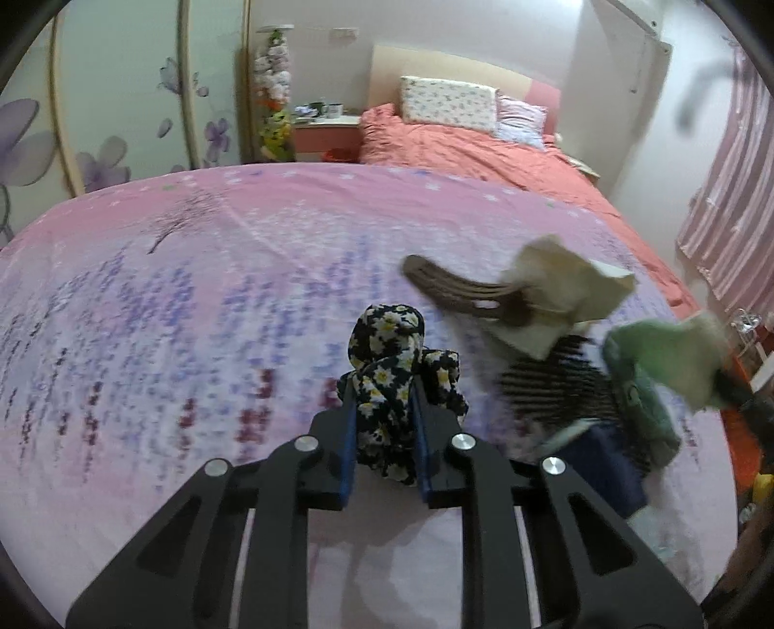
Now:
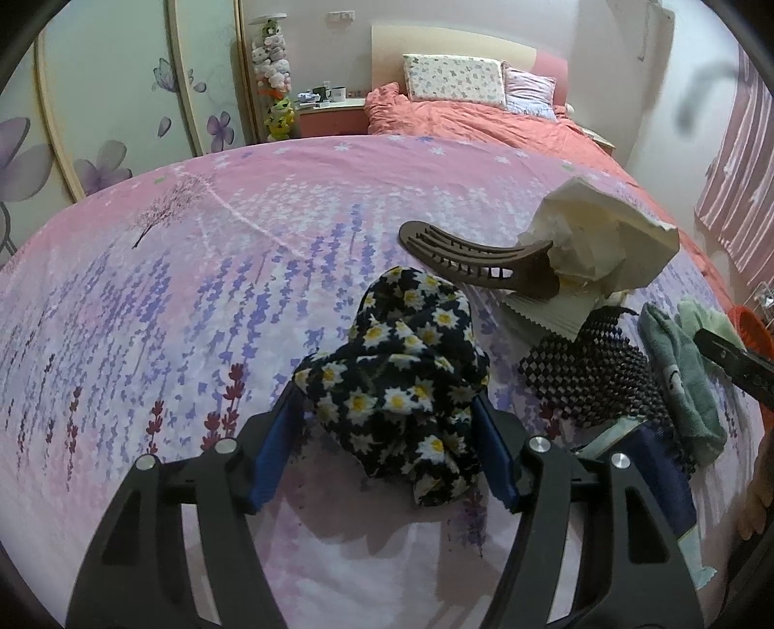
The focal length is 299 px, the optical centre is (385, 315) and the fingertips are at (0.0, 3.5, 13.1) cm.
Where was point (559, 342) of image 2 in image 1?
[531, 361]
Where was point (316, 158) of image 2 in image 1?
[323, 185]
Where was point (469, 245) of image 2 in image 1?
[459, 280]
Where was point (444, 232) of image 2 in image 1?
[439, 266]
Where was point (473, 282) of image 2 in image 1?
[462, 311]
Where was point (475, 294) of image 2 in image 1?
[463, 321]
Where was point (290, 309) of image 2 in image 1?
[311, 325]
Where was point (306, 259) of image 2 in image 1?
[323, 282]
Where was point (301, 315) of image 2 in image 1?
[321, 330]
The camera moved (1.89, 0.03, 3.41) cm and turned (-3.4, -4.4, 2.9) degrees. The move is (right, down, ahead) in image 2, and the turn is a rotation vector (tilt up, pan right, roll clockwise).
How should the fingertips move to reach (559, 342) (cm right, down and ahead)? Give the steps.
Match in image 1: (531, 361)
Lens distortion: too large to triangulate
Depth ≈ 13.7 cm
Right of the camera ≈ 9.2 cm
Down from the camera ≈ 1.4 cm
From the fingertips = (right, down, depth) − fingertips = (9.2, 1.4, 13.7) − (0.0, 3.5, 13.1) = (9.2, -2.1, 0.6) cm
Would closing now pinch that exact spot? no
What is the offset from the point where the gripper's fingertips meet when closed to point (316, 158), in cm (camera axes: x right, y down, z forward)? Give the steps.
Match in image 1: (323, 185)
Lens distortion: too large to triangulate
Depth ≈ 28.1 cm
Right of the camera ≈ -7.3 cm
Down from the camera ≈ -16.8 cm
From the fingertips = (right, down, depth) − fingertips = (-7.3, -16.8, 28.1) − (0.0, 3.5, 13.1) = (-7.3, -20.3, 15.0) cm
Would closing now pinch that exact spot? no
